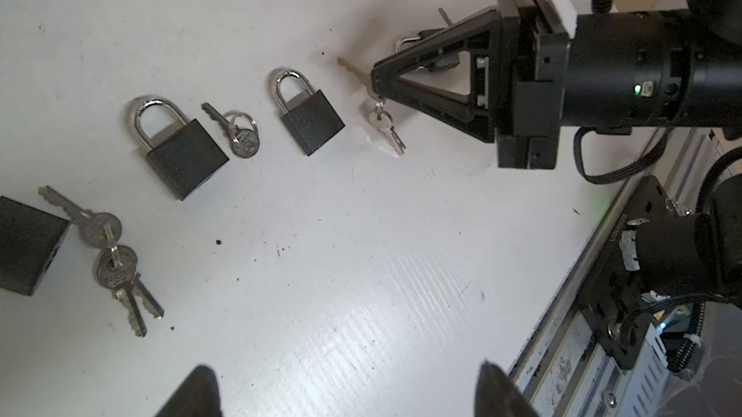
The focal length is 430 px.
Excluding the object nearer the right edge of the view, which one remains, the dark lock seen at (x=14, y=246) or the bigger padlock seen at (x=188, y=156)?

the dark lock

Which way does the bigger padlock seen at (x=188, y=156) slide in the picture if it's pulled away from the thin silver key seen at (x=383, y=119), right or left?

left

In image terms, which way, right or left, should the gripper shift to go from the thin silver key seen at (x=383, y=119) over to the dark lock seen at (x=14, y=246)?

left

